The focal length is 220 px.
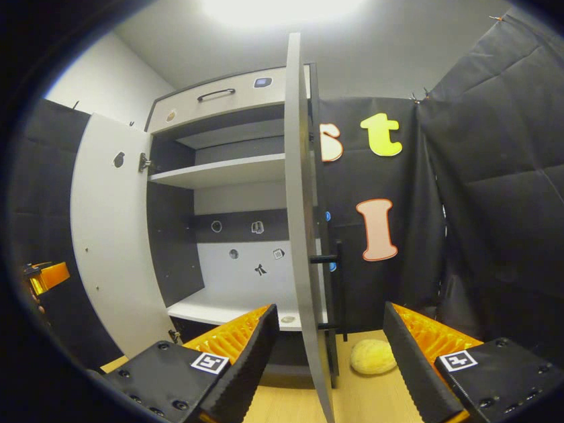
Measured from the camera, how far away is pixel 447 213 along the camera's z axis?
708mm

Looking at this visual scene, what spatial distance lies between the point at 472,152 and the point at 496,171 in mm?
147

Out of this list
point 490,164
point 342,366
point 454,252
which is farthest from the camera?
point 454,252

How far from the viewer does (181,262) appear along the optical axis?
596 millimetres

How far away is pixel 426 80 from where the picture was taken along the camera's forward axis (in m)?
0.853

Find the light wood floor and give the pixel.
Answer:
(302, 417)

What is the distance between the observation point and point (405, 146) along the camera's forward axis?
88.1 cm

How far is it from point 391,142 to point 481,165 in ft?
1.609

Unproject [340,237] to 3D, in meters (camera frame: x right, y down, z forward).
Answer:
(0.246, 0.126, 0.889)

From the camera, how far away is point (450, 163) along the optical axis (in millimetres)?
651

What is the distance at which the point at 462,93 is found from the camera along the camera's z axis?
49.0 centimetres

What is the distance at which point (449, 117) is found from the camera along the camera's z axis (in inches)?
24.08

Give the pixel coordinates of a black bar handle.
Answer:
[340, 285]

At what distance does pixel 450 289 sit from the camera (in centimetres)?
66.4

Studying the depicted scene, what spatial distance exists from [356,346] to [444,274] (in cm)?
53.9

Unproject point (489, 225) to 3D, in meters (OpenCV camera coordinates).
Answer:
(0.654, 0.049, 0.453)

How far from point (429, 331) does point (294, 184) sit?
15.1 centimetres

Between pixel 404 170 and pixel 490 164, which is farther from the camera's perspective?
pixel 404 170

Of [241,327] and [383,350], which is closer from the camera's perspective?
[241,327]
